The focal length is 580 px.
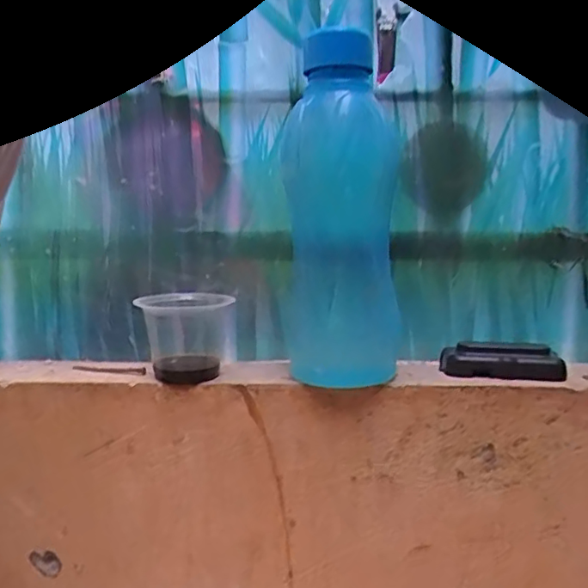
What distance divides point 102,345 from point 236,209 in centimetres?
18.8

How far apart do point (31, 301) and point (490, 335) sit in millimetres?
446

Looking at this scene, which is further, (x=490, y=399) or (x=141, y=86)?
(x=141, y=86)

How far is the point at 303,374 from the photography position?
0.51 meters

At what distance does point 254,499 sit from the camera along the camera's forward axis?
0.52 metres

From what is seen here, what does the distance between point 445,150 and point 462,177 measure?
0.03 metres

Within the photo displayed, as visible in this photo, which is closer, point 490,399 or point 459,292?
point 490,399

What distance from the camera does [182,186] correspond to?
562 mm

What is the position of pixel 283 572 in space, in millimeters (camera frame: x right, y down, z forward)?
(-10, 256, 530)

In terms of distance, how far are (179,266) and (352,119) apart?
0.21 meters

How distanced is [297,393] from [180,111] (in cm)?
29.0

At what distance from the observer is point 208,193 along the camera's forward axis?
1.848ft

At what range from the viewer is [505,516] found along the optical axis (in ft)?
1.68

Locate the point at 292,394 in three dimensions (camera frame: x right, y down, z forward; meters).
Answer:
(-0.001, 0.087, 0.503)

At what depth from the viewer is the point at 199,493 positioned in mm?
519

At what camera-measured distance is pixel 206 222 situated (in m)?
0.56

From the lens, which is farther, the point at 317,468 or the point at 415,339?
the point at 415,339

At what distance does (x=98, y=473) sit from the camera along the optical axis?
0.52 meters

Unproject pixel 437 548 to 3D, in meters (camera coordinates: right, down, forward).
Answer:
(0.130, 0.230, 0.522)

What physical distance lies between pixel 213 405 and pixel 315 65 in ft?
1.00

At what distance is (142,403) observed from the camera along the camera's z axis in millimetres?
506
